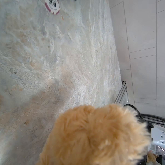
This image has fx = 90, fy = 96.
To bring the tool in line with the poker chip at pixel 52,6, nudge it left.
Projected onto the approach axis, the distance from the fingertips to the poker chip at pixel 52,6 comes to 20.3 cm.
